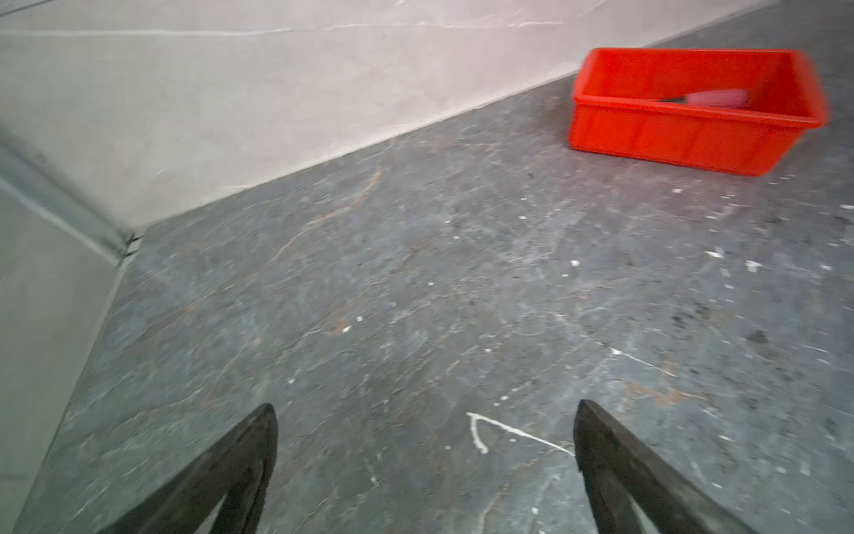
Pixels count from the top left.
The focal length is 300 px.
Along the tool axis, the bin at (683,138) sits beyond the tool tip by 25.1 cm.
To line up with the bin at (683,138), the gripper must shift right.
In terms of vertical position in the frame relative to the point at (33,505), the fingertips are further up.
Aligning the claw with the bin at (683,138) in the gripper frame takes 26.1 cm right and 5.4 cm up.
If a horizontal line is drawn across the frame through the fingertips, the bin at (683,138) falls above it.
